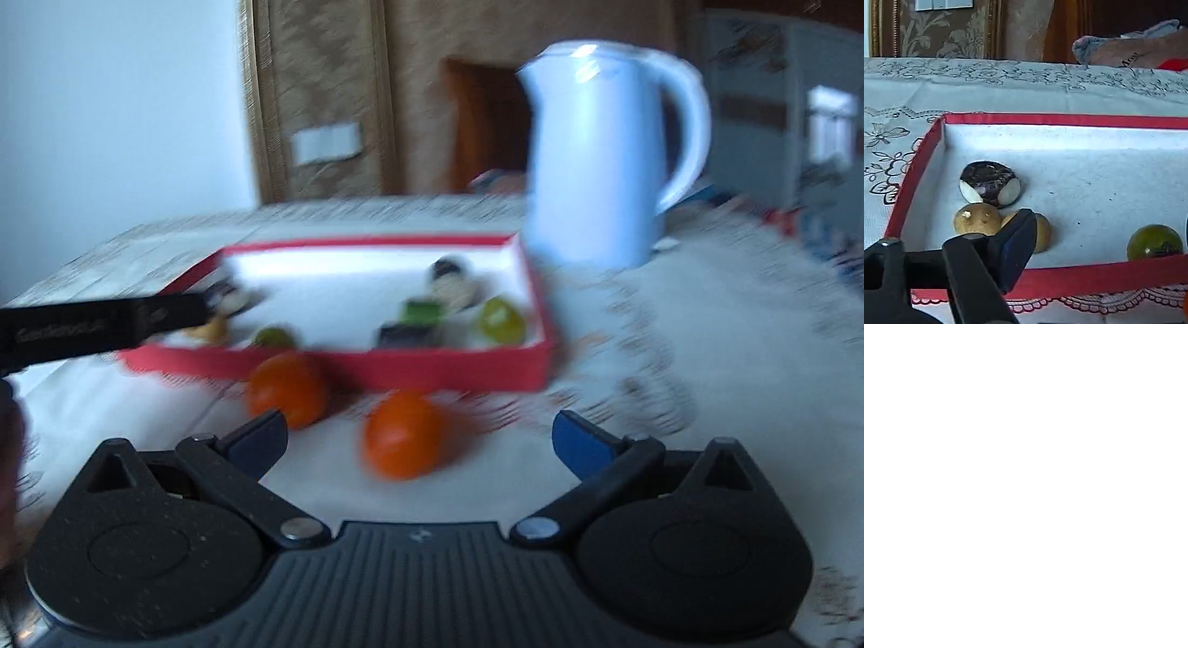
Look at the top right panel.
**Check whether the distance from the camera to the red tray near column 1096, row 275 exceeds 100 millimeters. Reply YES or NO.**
YES.

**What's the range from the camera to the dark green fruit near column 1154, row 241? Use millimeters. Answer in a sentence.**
It's about 207 millimeters away.

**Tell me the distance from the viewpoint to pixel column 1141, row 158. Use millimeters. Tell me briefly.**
Roughly 352 millimeters from the viewpoint.

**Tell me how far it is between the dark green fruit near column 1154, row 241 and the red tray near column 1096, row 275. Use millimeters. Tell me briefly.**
About 41 millimeters apart.

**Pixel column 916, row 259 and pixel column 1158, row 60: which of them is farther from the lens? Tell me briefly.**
Pixel column 1158, row 60, I'd say.

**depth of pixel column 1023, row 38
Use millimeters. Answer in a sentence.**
It's 1247 millimeters away.

